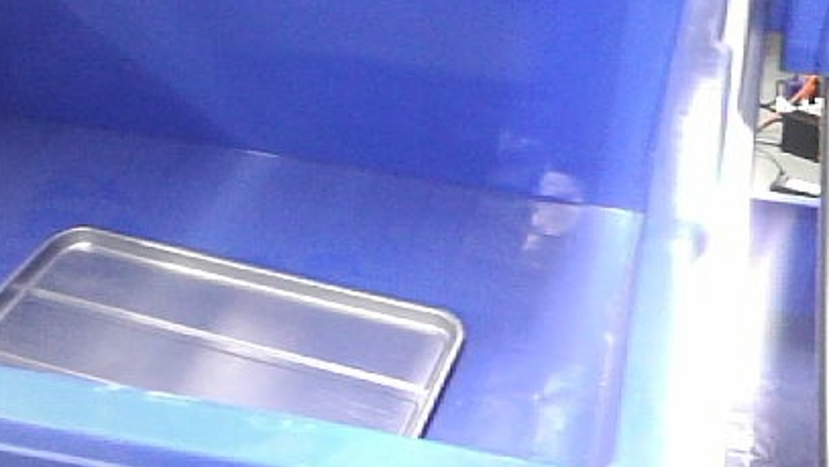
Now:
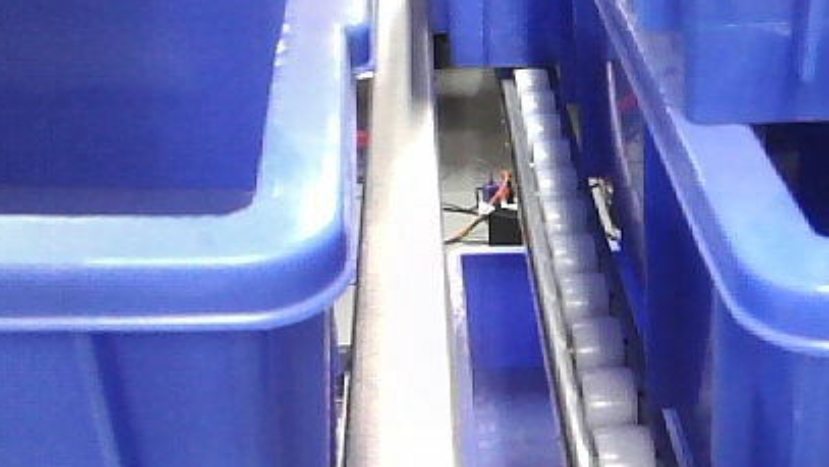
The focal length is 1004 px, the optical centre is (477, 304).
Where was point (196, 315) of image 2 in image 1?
out of view
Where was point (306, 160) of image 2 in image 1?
[656, 415]
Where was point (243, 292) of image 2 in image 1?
out of view
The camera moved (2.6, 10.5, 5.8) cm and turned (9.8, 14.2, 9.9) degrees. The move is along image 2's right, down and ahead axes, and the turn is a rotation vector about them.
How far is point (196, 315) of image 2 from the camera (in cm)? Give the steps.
Match in image 1: out of view, so can't triangulate
Depth by eye ≈ 19.1 cm
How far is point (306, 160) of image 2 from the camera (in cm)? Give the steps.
Match in image 1: (656, 415)
Lens distortion: small
Without the rotation = (656, 415) rotated by (-9.8, -14.2, -9.9) degrees = (439, 579)
Disparity in y = 579 - 160 = 419 px
Pixels from centre = 579 - 304 = 275 px
Depth = (focal length · move down - pixels from centre · move ahead) / disparity = (1004 · 10.5 - 275 · 5.8) / 419 = (10542 - 1595) / 419 = 8947 / 419 = 21.4 cm
